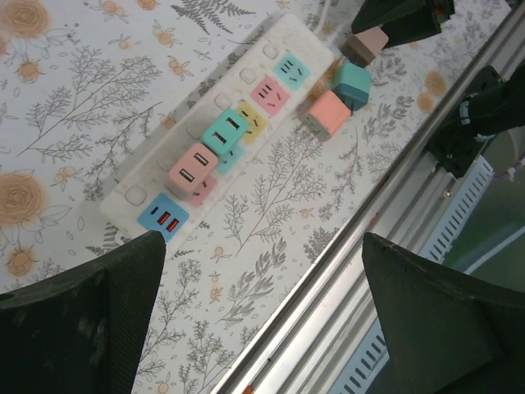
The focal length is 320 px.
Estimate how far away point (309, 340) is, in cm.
35.1
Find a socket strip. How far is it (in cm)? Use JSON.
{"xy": [289, 37], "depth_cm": 35.8}
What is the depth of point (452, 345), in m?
0.076
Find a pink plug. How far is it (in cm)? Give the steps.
Location: (329, 112)
Edge pixels: (311, 131), (342, 100)
Apparent span = √((342 - 311)² + (131 - 100)²) = 44 px
Actual span ≈ 4.9 cm
Distance from the camera = focal length · actual span / apparent span = 320 · 4.9 / 44 = 35.6 cm
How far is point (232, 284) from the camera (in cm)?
33.1
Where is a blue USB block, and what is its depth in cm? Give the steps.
Location: (228, 129)
Edge pixels: (210, 150), (241, 115)
Apparent span = √((241 - 210)² + (150 - 115)²) = 47 px
Actual span ≈ 4.1 cm
Distance from the camera = focal length · actual span / apparent span = 320 · 4.1 / 47 = 27.9 cm
